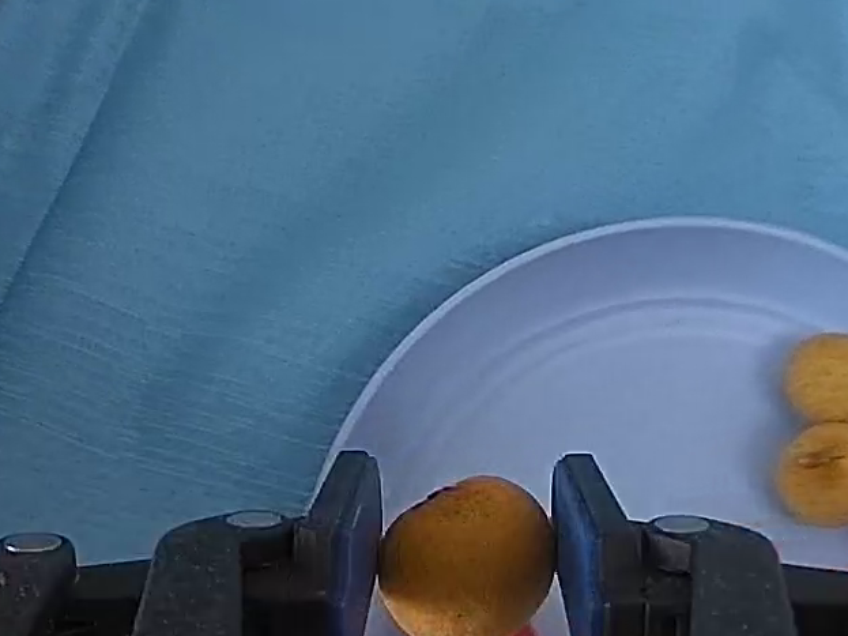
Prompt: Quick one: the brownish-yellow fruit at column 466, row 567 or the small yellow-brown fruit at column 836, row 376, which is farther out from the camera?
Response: the small yellow-brown fruit

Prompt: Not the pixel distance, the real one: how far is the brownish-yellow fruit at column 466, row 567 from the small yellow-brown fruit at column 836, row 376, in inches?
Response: 5.4 in

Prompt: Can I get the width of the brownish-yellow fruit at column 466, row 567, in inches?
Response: 1.0 in

